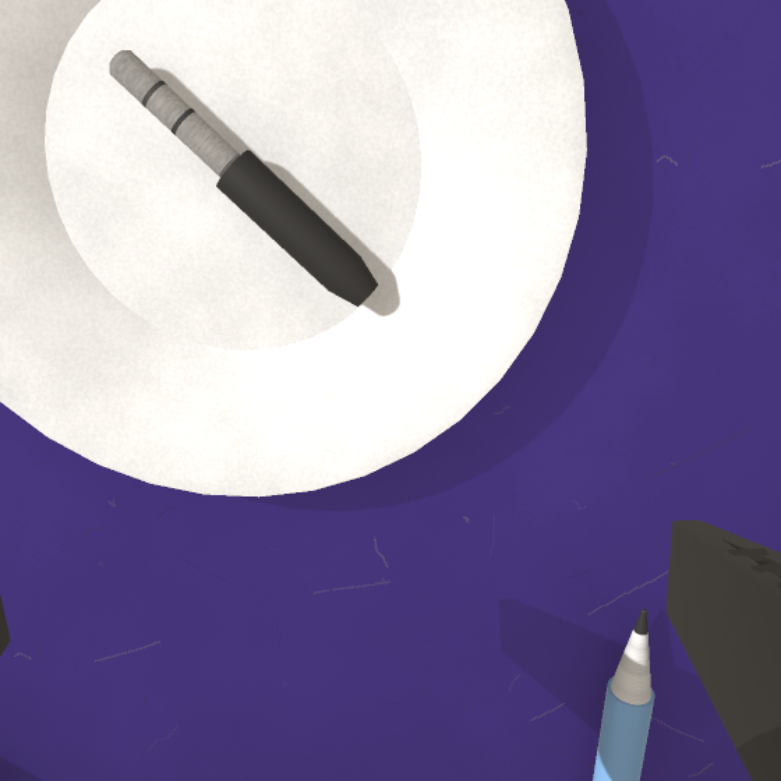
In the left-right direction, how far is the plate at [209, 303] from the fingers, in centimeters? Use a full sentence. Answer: In the left-right direction, the plate is displaced from the claw by 3.2 cm left.
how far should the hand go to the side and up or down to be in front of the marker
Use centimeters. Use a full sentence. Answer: Lining the jaws up with the marker requires a translation of 7.1 cm right and 7.7 cm down.
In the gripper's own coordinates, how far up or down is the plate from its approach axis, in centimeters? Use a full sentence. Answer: The gripper's vertical error to the plate, expressed in its own frame, is 3.0 cm up.
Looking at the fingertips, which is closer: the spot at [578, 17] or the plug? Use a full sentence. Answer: Between the spot at [578, 17] and the plug, my fingertips are closest to the plug.
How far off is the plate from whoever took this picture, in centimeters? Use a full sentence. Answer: The distance between the lens and the plate is 15.9 cm.
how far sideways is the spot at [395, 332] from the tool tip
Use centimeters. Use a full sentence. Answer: Laterally, the spot at [395, 332] lies away from the gripper tips by 1.0 cm right.
